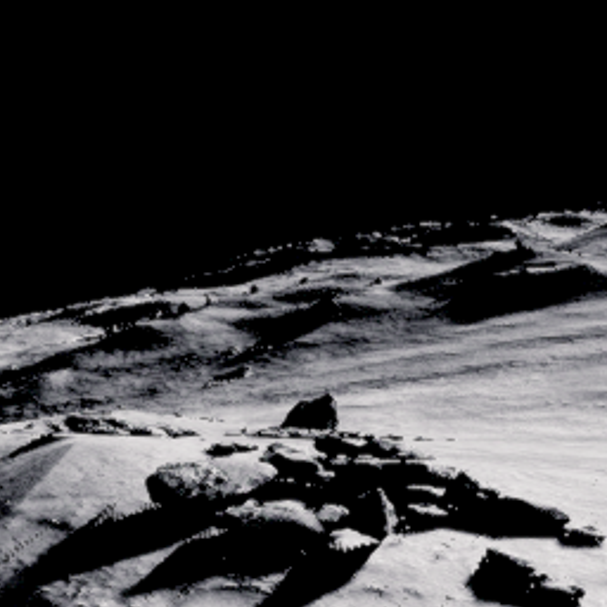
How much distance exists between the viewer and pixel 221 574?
25.2 ft

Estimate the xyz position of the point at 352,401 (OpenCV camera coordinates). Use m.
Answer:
(4.56, 9.55, 69.36)

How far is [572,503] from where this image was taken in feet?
38.3

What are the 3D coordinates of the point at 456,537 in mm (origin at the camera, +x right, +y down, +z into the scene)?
(1918, 2943, 8997)

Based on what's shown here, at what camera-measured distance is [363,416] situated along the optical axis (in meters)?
54.1

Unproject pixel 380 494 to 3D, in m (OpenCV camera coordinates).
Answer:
(0.86, 2.14, 8.09)

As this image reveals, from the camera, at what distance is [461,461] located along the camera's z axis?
17596 millimetres

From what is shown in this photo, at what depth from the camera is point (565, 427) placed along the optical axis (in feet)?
134

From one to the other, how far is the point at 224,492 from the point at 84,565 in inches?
79.9

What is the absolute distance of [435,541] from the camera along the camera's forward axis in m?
8.75

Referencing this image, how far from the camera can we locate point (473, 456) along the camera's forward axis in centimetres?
2085

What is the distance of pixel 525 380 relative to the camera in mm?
65766

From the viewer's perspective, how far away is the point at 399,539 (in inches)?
345
